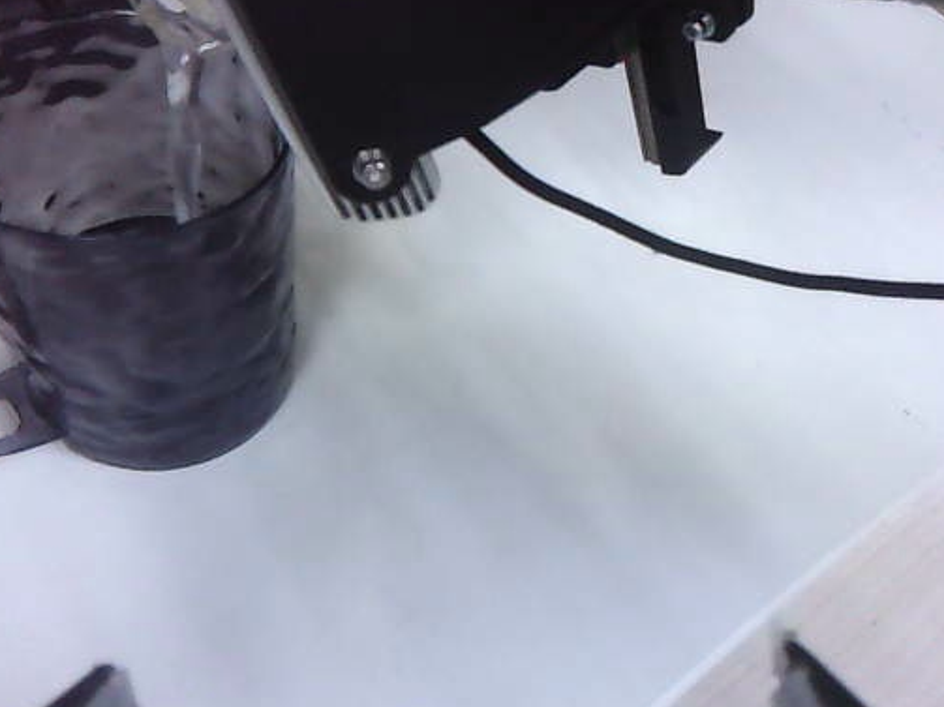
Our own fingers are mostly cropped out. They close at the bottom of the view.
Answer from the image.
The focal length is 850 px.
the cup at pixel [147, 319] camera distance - 0.19 metres
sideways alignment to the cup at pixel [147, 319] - Left by 0.08 metres
